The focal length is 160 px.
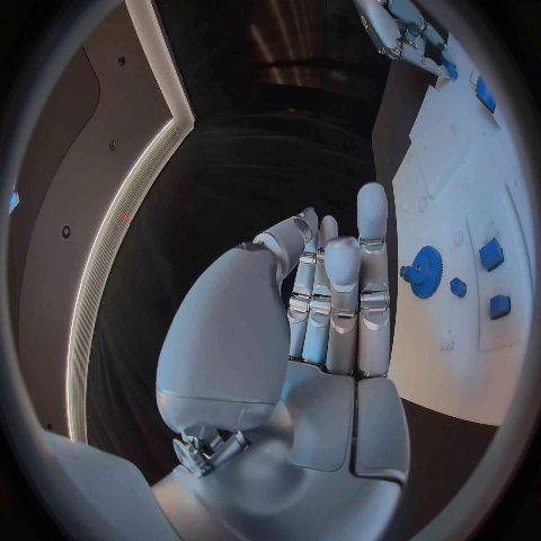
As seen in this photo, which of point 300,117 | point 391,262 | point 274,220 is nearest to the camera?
point 391,262

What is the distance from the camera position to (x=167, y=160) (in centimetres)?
100.9

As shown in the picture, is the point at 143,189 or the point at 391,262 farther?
the point at 143,189

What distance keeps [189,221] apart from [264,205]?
0.435 meters

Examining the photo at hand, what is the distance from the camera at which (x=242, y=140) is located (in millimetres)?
884

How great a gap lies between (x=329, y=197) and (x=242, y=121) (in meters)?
0.866

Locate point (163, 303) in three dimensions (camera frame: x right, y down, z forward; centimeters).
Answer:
(-57.6, 13.8, 68.6)

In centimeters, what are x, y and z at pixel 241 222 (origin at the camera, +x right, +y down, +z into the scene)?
(-14.9, -18.8, 71.4)

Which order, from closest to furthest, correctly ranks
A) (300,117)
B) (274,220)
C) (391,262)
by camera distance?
(391,262) → (274,220) → (300,117)

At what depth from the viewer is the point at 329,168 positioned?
0.724 m

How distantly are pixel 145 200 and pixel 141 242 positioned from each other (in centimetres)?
34.1

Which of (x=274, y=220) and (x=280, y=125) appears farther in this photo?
(x=280, y=125)

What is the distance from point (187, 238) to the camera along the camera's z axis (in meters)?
0.752

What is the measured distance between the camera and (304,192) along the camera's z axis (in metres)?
0.705

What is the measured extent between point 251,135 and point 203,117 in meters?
0.681

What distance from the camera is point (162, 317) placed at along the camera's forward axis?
2.195 feet

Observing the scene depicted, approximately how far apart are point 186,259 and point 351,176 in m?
0.939

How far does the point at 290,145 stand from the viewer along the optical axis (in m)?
0.804

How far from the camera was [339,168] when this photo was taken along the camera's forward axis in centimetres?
71.7

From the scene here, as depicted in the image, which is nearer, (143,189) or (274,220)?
(274,220)

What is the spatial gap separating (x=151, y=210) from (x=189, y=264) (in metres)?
0.598

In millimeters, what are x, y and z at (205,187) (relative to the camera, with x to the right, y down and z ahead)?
(-404, -405, 822)

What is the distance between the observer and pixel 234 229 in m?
0.712
